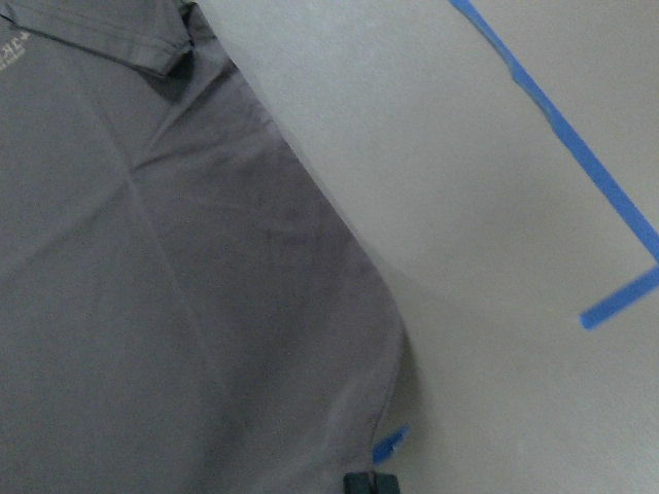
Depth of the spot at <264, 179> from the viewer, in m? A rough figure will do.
about 0.32 metres
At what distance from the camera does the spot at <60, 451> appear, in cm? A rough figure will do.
about 31 centimetres
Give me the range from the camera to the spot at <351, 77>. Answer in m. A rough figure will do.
about 0.32 metres
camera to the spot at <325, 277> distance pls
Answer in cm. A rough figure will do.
about 30 centimetres
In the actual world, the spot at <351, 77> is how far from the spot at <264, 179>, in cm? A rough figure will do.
about 9 centimetres
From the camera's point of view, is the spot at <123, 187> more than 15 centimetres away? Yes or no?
yes
